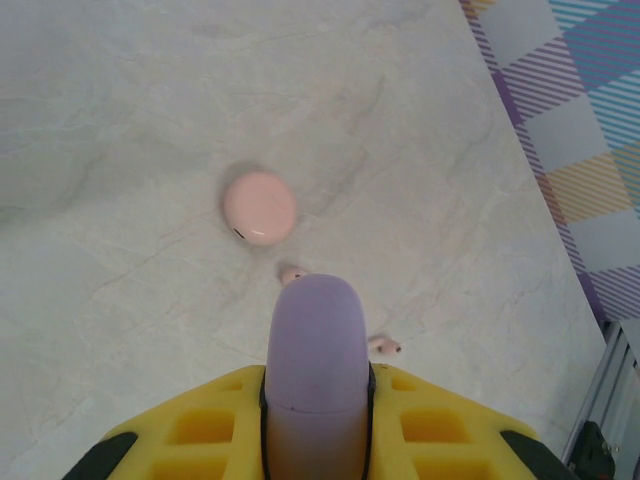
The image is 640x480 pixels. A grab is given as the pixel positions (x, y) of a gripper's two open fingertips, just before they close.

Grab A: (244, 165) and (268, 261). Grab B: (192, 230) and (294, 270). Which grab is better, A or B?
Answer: A

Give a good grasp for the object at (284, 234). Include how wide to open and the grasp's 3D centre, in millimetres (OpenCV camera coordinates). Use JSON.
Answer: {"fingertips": [[226, 166], [282, 256]], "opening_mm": 71, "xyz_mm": [-40, -19, 266]}

